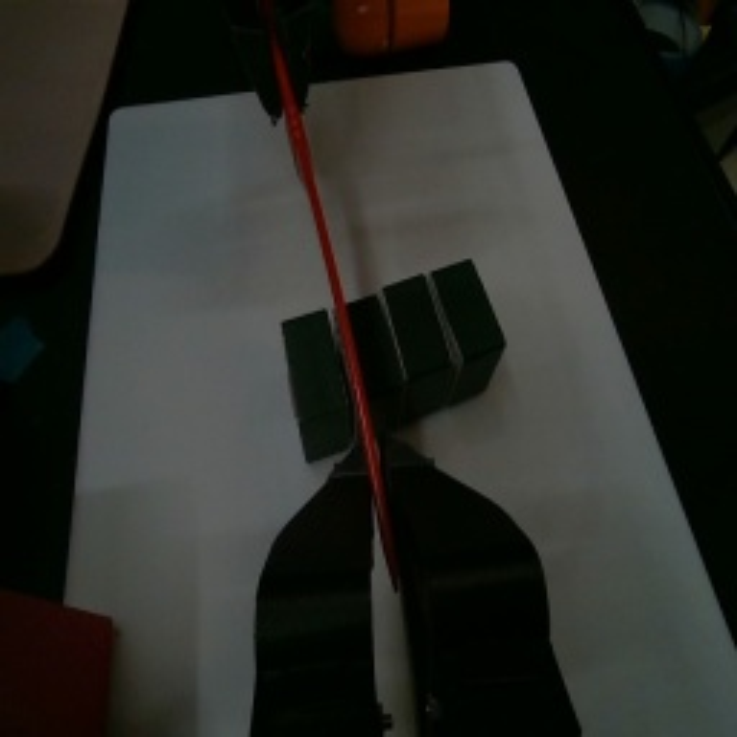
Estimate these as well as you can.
which nearer the spot at pixel x=536, y=580 vs the spot at pixel x=110, y=79 = the spot at pixel x=536, y=580
estimated depth of the spot at pixel x=453, y=695 = 71 millimeters
camera-to-spot at pixel x=263, y=551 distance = 164 millimeters
viewer distance to the spot at pixel x=447, y=346 = 159 millimeters
the spot at pixel x=96, y=692 camera distance = 141 millimeters
line length the spot at pixel x=453, y=695 to the spot at pixel x=96, y=692 = 129 millimeters
